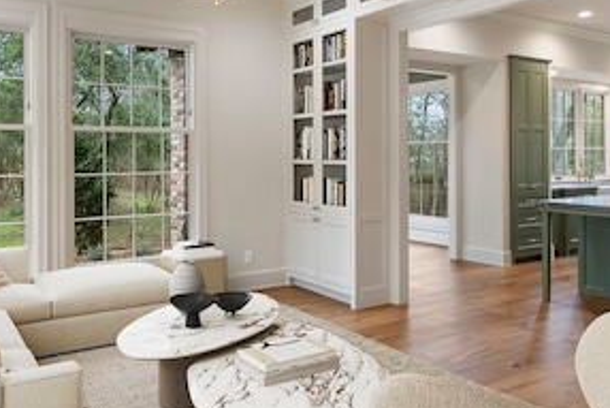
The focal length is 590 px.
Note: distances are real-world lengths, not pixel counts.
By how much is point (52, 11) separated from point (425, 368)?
12.1 feet

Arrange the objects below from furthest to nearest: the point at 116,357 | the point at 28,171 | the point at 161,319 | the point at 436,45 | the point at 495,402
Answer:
the point at 436,45, the point at 28,171, the point at 116,357, the point at 161,319, the point at 495,402

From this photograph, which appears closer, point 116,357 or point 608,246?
point 116,357

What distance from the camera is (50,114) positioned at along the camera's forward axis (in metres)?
4.35

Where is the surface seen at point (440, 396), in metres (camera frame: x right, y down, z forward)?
(0.29, 0.42, 1.36)

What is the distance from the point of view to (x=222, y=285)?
4744mm

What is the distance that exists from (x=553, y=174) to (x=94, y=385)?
7.16m

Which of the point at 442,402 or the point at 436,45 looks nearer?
the point at 442,402

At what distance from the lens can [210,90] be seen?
5108mm

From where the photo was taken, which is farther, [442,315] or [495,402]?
[442,315]

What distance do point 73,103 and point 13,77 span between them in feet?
1.57

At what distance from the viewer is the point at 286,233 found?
18.7 ft

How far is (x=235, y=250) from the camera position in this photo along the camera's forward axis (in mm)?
5400

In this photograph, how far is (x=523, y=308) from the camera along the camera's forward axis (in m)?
5.10

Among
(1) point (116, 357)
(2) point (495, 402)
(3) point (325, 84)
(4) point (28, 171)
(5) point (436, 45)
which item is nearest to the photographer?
(2) point (495, 402)

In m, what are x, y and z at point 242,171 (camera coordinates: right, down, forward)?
(-0.60, -0.31, 5.37)

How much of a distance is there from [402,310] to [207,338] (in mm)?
2552

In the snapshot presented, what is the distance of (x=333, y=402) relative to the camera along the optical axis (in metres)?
2.26

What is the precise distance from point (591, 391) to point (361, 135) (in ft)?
10.5

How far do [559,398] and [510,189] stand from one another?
13.5ft

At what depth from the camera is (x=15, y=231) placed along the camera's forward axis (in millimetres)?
4393

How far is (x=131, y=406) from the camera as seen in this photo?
298 centimetres

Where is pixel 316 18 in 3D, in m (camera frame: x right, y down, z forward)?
(0.09, -1.67, 5.15)
